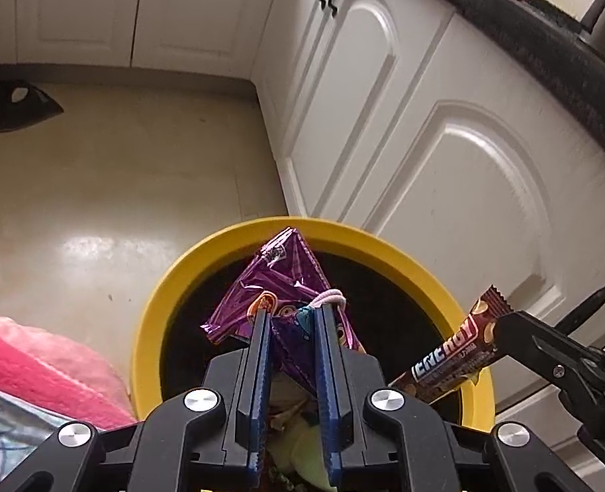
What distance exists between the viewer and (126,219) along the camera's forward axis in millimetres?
927

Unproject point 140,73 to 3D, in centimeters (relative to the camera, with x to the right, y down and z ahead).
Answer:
(-53.8, -57.4, 120.0)

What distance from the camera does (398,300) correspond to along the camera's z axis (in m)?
0.362

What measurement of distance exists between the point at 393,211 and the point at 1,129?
1.137 m

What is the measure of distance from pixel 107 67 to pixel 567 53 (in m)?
1.318

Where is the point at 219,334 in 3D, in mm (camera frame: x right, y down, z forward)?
(-28, 30, 134)

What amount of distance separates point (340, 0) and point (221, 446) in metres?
0.836

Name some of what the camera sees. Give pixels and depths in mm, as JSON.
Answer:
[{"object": "crumpled purple snack wrapper", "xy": [282, 279], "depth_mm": 143}, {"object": "yellow-rimmed bin", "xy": [169, 308], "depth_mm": 262}, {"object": "bar wrapper", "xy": [454, 351], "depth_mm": 190}]

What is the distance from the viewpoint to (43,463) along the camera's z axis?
5.5 cm

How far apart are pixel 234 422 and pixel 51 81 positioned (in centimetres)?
145.7

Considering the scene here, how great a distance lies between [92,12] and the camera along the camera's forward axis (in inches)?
38.39

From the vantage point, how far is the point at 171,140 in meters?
1.156

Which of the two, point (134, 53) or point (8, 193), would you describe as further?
point (134, 53)

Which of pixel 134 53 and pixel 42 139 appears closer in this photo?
pixel 42 139

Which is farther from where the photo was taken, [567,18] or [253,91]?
[253,91]

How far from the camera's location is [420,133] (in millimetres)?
495

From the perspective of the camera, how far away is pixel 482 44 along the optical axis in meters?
0.377

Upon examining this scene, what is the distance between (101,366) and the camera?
19.6cm
